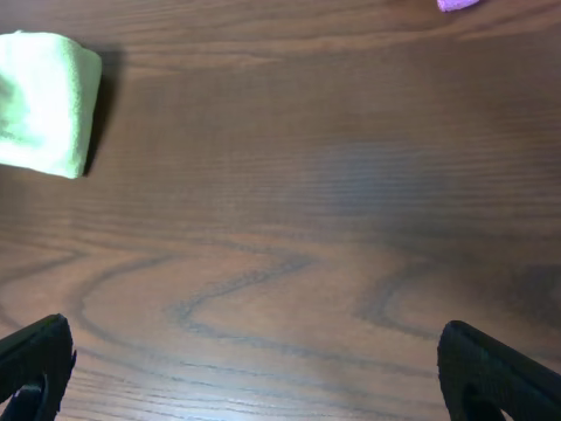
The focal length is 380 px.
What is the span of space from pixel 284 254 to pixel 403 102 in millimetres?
150

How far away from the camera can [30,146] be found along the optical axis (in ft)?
1.066

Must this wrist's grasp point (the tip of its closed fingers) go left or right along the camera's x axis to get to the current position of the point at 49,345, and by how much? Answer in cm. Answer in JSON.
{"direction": "left", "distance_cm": 4.6}

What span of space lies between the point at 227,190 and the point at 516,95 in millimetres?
225

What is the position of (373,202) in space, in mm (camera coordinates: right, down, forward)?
(67, -6, 281)

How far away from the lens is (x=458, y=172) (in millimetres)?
276

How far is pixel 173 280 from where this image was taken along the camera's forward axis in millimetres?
292

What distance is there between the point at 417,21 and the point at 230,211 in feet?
0.729

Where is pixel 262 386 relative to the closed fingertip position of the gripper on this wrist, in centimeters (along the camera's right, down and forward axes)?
(-0.5, 8.4, 16.0)

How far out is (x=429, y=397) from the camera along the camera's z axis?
236 mm

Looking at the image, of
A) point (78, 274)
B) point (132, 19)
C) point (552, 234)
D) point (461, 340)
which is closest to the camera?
point (461, 340)

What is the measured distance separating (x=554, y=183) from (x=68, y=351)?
294mm

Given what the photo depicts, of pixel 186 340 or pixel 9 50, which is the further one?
pixel 9 50

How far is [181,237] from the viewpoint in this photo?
302 mm

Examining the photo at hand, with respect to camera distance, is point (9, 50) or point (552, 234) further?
point (9, 50)

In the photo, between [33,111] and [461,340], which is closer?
[461,340]

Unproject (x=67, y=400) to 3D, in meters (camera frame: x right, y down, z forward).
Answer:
(-0.163, 0.146, 0.277)

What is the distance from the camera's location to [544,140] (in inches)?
10.72

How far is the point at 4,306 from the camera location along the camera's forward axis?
31.4cm

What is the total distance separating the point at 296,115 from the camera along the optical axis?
0.317m

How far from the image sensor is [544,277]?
0.805 ft

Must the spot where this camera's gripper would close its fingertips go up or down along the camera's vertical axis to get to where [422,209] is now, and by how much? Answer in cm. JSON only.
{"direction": "up", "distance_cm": 3.5}

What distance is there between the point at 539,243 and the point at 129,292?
0.957 feet

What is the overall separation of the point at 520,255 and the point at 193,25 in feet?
1.136

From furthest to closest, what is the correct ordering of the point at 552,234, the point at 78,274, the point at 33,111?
the point at 33,111 > the point at 78,274 > the point at 552,234

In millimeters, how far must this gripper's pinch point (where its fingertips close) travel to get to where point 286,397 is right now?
179

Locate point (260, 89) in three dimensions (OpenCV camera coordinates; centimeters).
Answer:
(-1.9, -10.7, 33.3)
